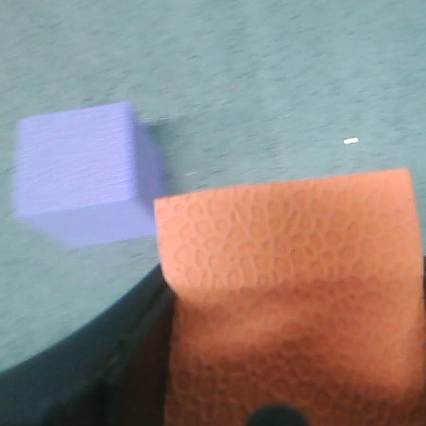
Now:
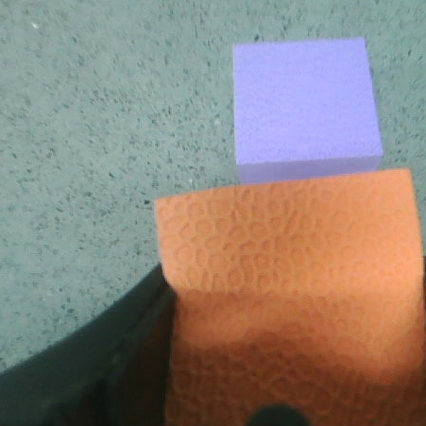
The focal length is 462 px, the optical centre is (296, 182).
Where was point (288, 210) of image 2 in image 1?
moved
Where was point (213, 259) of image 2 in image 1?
moved
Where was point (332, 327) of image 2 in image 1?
moved
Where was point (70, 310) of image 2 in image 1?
out of view
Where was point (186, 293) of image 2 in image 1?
moved
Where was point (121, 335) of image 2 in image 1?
on the gripper
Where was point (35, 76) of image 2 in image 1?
out of view
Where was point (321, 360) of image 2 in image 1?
moved
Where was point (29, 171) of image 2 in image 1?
out of view
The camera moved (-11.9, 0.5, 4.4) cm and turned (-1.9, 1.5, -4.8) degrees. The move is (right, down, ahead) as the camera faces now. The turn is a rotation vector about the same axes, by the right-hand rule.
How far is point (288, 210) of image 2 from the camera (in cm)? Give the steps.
Match in image 1: it moved, so can't triangulate
Depth by eye ≈ 10.4 cm
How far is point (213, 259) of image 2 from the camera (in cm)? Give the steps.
Match in image 1: it moved, so can't triangulate
Depth by eye ≈ 10.0 cm
